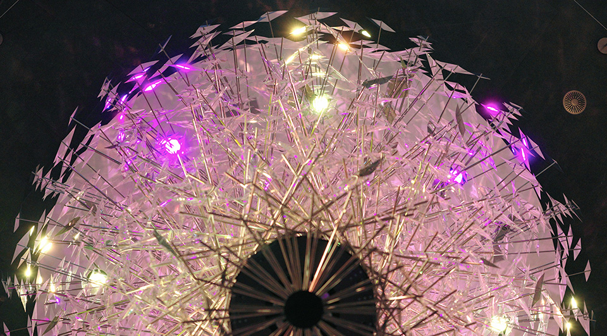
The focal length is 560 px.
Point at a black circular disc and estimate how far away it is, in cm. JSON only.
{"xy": [303, 309], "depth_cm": 213.0}
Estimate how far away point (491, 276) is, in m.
2.592
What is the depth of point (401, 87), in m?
2.871
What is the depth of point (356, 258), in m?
2.307
